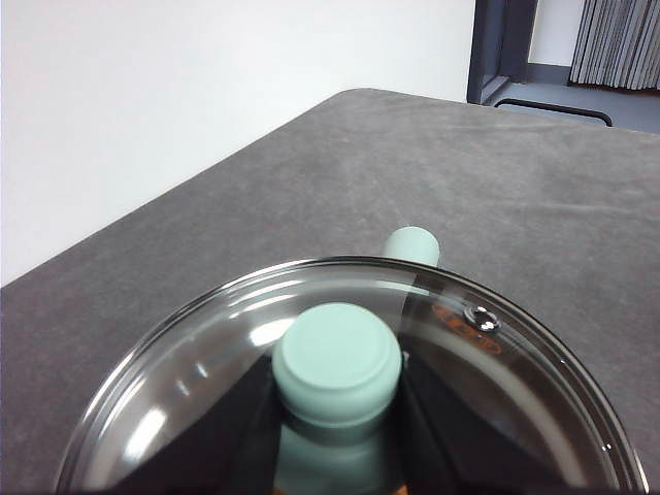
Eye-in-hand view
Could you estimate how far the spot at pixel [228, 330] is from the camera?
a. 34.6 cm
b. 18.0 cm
b
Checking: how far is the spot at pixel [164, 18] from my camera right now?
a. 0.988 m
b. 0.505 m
b
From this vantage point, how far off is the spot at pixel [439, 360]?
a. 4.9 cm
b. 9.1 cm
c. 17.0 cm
c
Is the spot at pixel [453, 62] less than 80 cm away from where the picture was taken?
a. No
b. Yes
a
